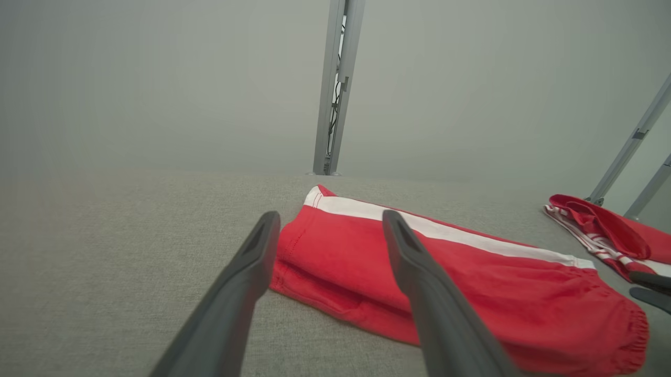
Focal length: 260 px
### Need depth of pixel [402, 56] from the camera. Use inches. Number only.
24

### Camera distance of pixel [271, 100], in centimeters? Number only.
62

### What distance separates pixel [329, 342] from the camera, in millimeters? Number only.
183

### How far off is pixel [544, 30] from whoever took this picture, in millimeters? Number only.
629

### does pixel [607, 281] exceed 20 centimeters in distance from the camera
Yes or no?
Yes

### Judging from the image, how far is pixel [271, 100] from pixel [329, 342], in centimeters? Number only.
58

